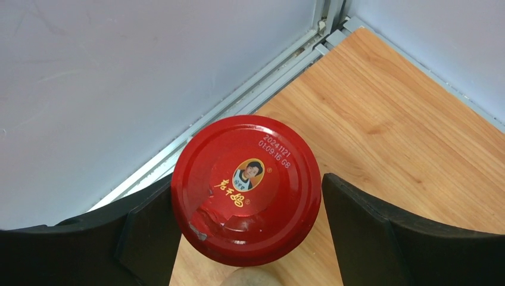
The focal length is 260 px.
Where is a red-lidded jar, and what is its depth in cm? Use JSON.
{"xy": [247, 196], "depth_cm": 11.6}
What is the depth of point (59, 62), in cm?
15.6
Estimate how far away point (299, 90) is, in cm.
27.2
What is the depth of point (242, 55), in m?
0.285
